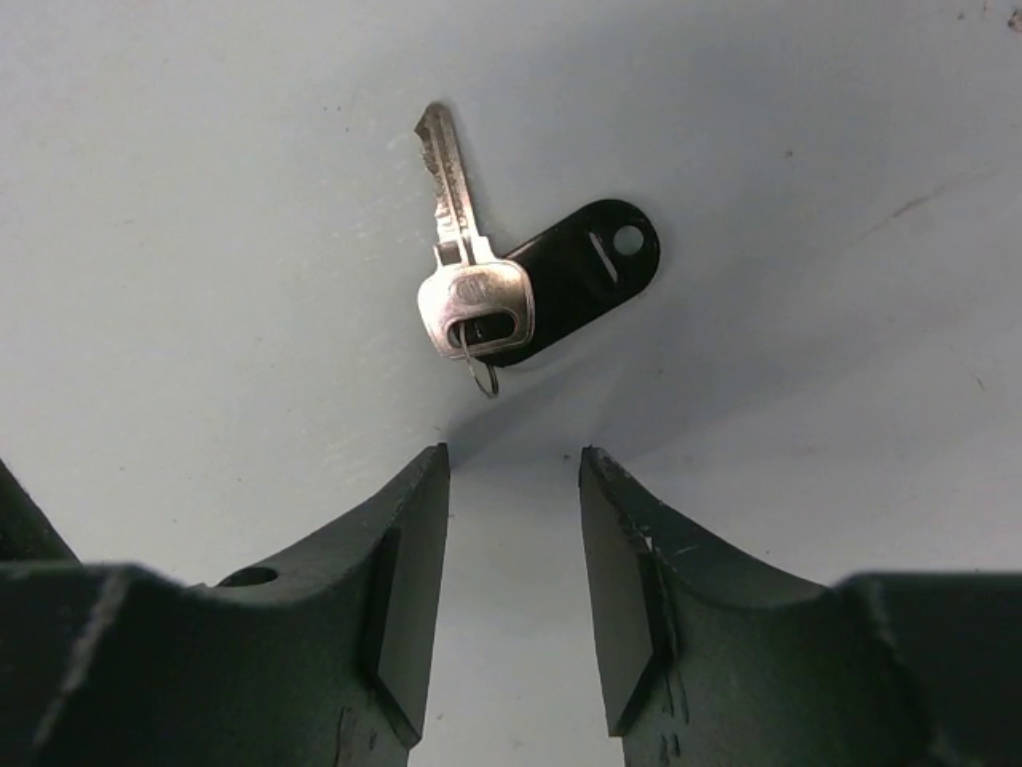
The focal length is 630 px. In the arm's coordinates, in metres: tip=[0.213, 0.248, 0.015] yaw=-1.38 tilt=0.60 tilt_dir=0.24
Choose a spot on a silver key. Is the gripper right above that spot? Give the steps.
Silver key: pixel (473, 286)
Going straight down, the gripper lands at: (513, 453)
Offset right in the picture ≈ -0.009 m
Offset up in the picture ≈ 0.040 m
Picture right, in the arm's axes = (cos(yaw), sin(yaw)) = (cos(-1.38), sin(-1.38)) = (0.190, -0.982)
Picture up, in the arm's axes = (-sin(yaw), cos(yaw)) = (0.982, 0.190)
Move = offset right × picture right + offset up × picture up = -0.009 × (0.190, -0.982) + 0.040 × (0.982, 0.190) = (0.038, 0.016) m
New position = tip + move = (0.213, 0.248) + (0.038, 0.016) = (0.251, 0.264) m
Length of the move = √(0.038² + 0.016²) = 0.041 m
Lined up (within 0.02 m)? 0.041 ≥ 0.02, so no
